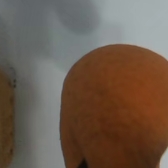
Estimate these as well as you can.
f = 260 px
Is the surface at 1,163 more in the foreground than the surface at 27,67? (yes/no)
Yes.
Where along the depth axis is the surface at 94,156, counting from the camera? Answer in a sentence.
It's about 9.9 cm away.
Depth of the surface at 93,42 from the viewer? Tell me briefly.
Depth: 35.5 cm.
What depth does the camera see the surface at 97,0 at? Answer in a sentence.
I'd estimate 35.5 cm.
